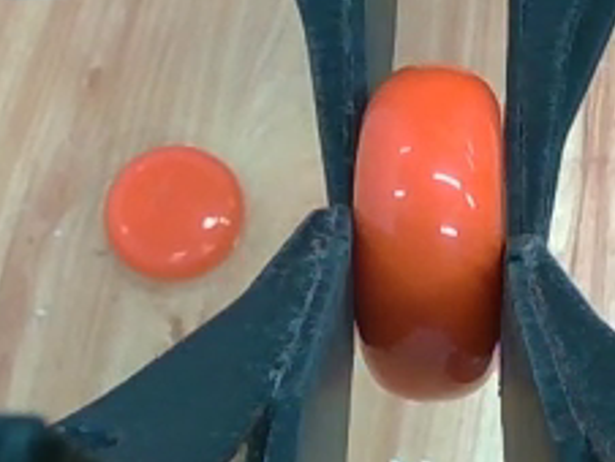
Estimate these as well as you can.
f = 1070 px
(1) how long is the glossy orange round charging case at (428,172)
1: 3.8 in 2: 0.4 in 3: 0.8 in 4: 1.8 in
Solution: 4
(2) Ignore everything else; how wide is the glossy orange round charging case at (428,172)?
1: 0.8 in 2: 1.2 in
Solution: 1
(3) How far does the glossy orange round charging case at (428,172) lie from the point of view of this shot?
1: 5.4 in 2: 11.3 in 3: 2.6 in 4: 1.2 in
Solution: 1
